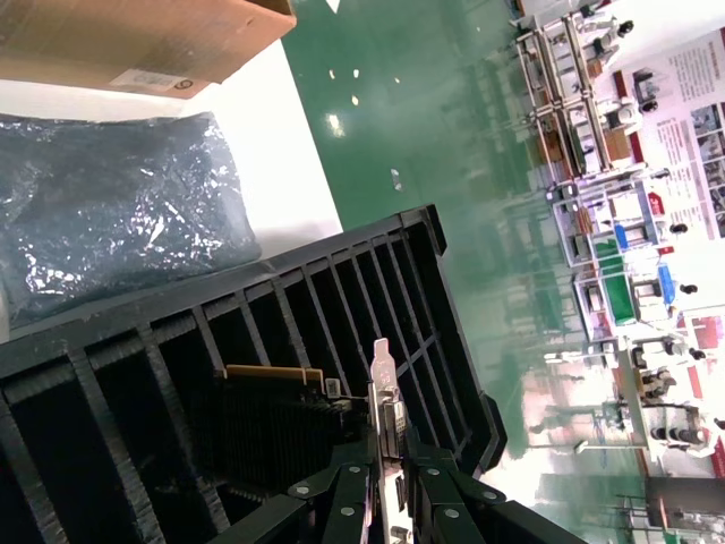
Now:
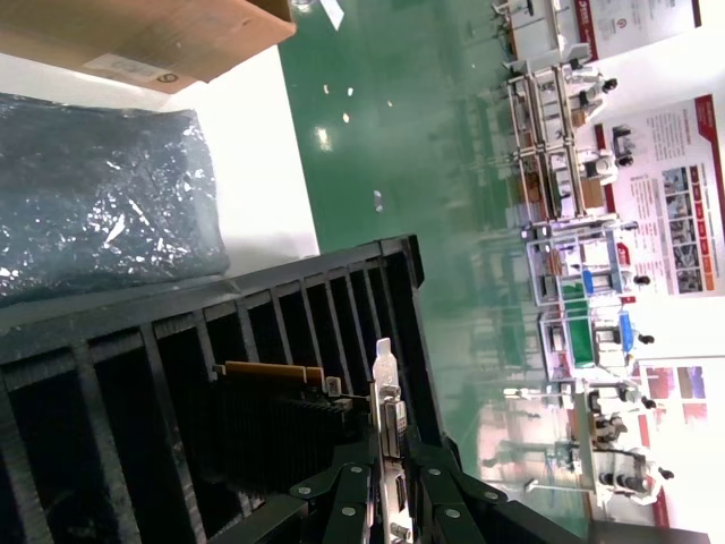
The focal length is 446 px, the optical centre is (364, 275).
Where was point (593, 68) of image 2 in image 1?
[605, 13]
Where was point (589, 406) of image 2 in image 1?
[634, 362]
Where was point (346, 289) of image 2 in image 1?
[372, 263]
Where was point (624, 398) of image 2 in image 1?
[671, 351]
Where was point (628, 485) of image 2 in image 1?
[682, 438]
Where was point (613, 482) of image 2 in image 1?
[666, 436]
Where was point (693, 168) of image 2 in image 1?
[723, 104]
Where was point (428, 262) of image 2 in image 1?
[450, 231]
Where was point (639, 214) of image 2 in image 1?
[669, 160]
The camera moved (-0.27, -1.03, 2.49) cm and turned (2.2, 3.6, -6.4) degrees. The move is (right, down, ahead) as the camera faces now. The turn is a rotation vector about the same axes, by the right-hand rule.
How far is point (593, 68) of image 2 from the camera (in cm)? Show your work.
In image 1: (605, 13)
Lens distortion: small
Without the rotation = (605, 13) rotated by (-2.2, -3.6, 6.4) degrees = (591, 69)
Shift in x = 591 − 593 = -2 px, too small to triangulate
Depth ≈ 585.1 cm
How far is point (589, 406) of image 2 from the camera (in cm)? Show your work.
In image 1: (634, 362)
Lens distortion: small
Without the rotation = (634, 362) rotated by (-2.2, -3.6, 6.4) degrees = (588, 404)
Shift in y = 404 − 406 = -2 px, too small to triangulate
Depth ≈ 432.9 cm
